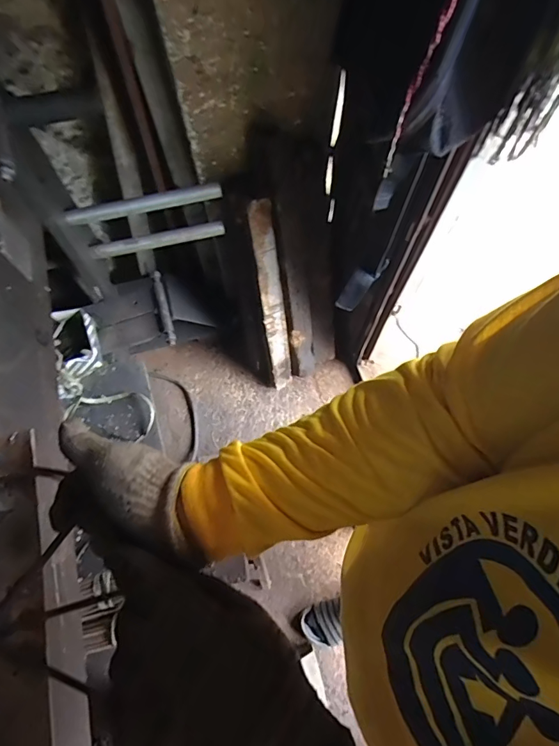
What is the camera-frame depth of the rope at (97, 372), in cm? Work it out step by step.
Edges: (86, 311), (110, 437)
Actual size across the line of sight ≈ 28.0 cm
Apparent size = sqrt((110 - 86)^2 + (437 - 311)^2) = 128 px
Focal length ≈ 430 px
Distance = focal length * actual size / apparent size = 430 * 28.0 / 128 = 94.1 cm
